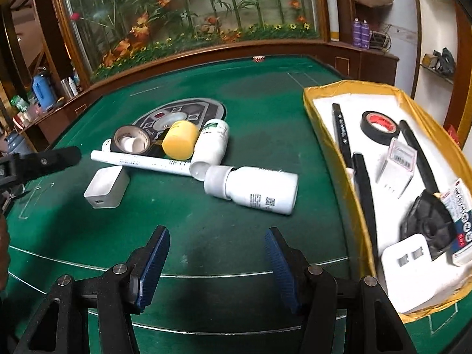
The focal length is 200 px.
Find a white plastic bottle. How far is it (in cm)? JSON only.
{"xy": [271, 191], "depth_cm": 14.6}
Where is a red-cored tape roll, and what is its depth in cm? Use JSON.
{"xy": [384, 136], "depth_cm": 17.8}
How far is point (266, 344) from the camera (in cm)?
9.8
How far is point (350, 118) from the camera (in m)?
0.222
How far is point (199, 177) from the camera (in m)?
0.208
